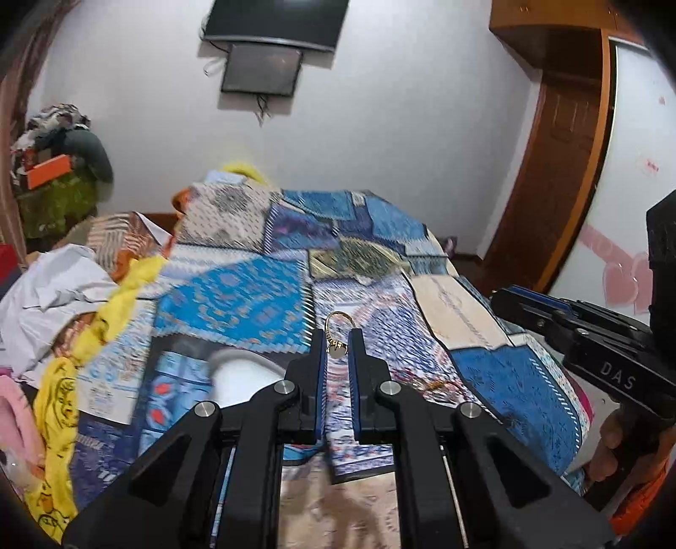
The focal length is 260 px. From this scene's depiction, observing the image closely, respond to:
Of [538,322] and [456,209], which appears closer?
[538,322]

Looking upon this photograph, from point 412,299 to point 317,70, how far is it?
54.66 inches

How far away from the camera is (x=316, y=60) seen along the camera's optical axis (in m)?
1.079

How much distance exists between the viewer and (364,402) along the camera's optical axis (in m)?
0.075

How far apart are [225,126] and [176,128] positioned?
296mm

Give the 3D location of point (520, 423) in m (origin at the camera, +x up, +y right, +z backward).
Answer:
(-0.156, 0.187, -0.184)

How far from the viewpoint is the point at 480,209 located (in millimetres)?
1955

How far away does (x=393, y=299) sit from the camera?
37.6cm

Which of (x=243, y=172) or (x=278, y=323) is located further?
(x=243, y=172)

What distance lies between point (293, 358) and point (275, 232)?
43.9 cm

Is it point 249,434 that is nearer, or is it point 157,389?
point 249,434

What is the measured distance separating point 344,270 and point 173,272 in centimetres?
37.2

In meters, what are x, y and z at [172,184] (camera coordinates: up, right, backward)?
(0.521, -0.993, -1.253)

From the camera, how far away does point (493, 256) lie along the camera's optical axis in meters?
2.052

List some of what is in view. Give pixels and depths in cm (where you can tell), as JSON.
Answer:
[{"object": "quilt", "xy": [237, 292], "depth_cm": 36.8}, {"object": "thin gold ring", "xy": [338, 327]}]

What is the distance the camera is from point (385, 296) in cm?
38.9

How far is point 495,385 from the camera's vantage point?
0.246m

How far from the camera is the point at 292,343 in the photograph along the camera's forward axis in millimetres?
322
